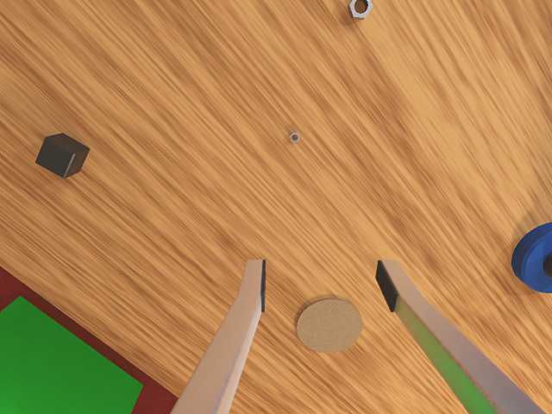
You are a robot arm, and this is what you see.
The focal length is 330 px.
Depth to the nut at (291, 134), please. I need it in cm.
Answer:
35.0 centimeters
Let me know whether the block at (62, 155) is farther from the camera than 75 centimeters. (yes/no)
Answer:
No
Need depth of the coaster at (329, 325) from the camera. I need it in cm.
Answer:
43.9 centimeters
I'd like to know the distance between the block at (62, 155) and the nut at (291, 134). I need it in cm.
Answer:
23.5 centimeters
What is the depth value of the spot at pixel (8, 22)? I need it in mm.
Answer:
317 millimeters
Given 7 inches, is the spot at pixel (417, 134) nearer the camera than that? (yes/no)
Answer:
No
